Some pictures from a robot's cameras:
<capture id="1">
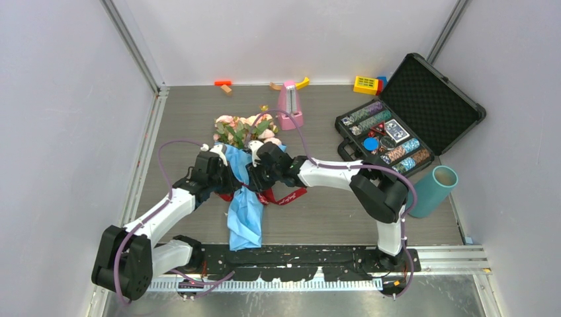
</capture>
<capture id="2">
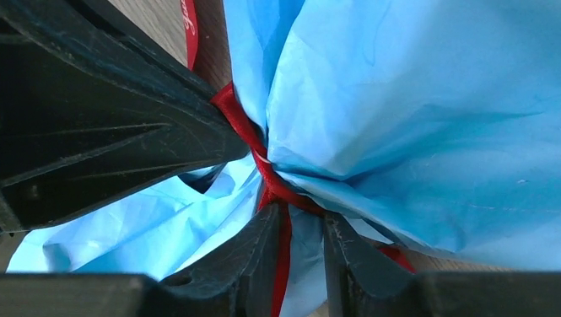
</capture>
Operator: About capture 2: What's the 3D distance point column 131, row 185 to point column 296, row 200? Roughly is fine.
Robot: 2 inches
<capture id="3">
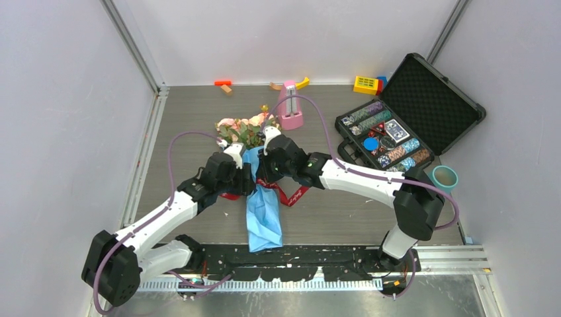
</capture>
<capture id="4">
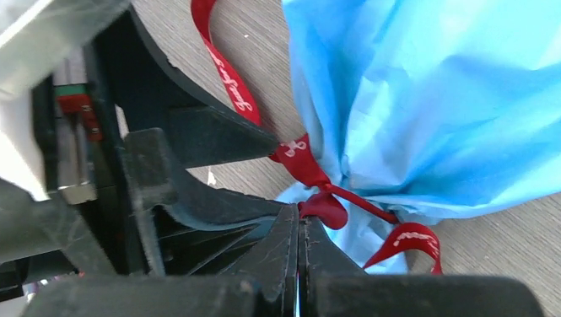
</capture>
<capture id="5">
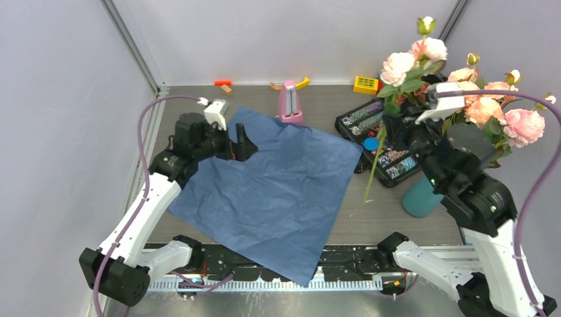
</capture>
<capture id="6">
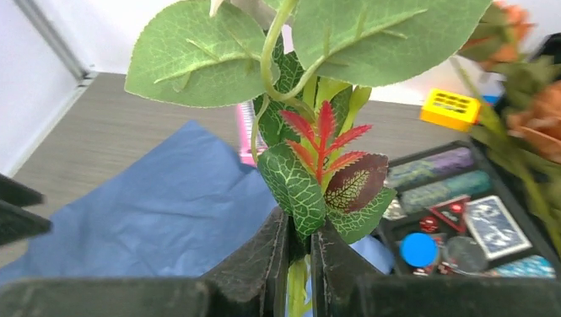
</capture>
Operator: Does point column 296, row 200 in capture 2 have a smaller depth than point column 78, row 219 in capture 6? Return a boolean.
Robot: true
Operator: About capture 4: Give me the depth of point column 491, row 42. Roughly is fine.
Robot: 6 inches
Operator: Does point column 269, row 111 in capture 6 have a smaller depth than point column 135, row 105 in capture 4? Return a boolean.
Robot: true
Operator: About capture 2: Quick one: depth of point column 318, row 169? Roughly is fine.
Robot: 5 inches
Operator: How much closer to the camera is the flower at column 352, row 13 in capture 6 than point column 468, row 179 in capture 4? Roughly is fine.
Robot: 4 inches
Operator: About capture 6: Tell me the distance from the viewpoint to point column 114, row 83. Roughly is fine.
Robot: 38 inches
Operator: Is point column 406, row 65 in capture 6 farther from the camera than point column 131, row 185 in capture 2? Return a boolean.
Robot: false
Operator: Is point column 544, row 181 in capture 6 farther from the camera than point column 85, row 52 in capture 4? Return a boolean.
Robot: true
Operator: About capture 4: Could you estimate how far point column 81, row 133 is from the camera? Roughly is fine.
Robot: 4 inches
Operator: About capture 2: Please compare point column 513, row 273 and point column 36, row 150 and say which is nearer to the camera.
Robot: point column 513, row 273
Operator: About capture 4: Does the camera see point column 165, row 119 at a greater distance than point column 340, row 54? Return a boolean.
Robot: false
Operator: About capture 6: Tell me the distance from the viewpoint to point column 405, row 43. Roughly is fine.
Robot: 4 inches
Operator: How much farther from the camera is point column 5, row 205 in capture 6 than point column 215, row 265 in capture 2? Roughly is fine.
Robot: 11 inches
